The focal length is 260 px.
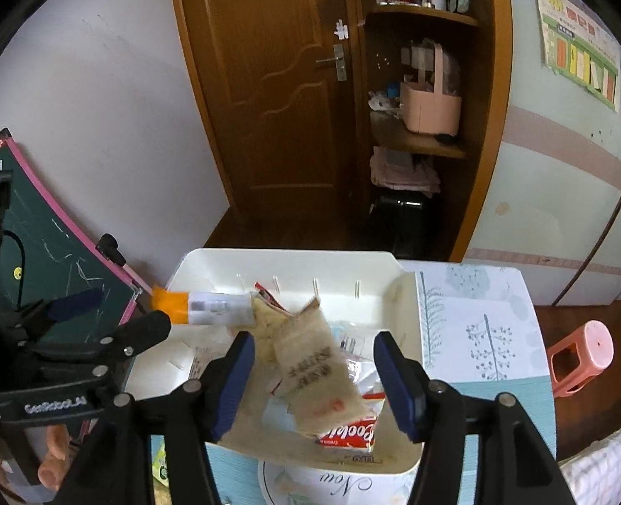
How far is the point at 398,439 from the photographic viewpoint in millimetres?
188

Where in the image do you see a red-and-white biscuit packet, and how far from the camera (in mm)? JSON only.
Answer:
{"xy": [350, 434], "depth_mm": 200}

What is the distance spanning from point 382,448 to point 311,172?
1408 mm

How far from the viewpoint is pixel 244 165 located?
147.0 cm

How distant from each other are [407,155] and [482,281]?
0.879 meters

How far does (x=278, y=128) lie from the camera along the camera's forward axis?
4.153ft

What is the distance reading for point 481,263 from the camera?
0.827 meters

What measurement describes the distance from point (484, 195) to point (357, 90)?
0.773m

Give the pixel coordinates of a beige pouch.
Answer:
(317, 365)

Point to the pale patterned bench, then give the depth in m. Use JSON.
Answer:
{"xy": [479, 328], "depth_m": 0.298}

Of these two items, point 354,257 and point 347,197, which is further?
point 347,197

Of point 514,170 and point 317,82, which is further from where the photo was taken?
point 317,82

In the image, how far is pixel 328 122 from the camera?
1.195 m

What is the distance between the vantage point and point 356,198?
1.487 meters

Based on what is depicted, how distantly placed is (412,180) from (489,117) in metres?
0.484

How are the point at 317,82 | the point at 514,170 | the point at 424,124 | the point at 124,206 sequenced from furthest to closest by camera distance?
1. the point at 317,82
2. the point at 124,206
3. the point at 424,124
4. the point at 514,170

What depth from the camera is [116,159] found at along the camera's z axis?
74.2 centimetres

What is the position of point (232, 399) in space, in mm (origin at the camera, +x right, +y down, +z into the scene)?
(-29, 53, 78)

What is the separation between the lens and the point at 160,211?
3.456 ft

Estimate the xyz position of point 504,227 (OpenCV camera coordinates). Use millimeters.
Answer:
(672, -100, 689)
